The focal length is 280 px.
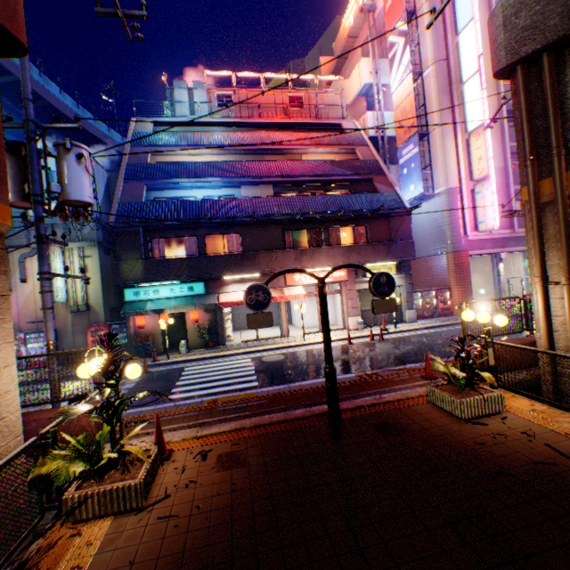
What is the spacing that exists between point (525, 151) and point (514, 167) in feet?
71.1

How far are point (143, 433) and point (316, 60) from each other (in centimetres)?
7731

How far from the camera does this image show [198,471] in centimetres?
502

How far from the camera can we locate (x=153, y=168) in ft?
59.8

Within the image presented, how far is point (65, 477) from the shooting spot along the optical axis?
12.4 feet

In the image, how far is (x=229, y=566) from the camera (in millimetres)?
3229

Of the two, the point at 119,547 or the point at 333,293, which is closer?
the point at 119,547

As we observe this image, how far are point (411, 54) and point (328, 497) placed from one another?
29.1 meters

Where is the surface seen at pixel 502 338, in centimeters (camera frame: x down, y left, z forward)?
(256, -1036, 1356)

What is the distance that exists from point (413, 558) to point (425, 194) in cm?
2220

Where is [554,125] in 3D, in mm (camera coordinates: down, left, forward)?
(-3322, -5598, 5922)

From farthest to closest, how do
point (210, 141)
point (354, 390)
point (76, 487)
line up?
point (210, 141), point (354, 390), point (76, 487)

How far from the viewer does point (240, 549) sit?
3.43 m

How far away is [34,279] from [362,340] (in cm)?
1964

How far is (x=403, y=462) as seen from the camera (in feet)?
15.5

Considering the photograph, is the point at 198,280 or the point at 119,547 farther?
the point at 198,280

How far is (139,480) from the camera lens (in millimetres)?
4211

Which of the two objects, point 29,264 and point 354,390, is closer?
point 354,390

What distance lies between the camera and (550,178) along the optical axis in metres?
6.27

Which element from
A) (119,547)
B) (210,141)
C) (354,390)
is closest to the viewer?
(119,547)

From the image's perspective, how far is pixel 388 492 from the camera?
4098 millimetres

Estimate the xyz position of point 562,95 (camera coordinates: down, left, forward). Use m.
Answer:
(-3.93, -5.76, 5.92)

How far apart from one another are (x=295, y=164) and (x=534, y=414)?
61.1 ft
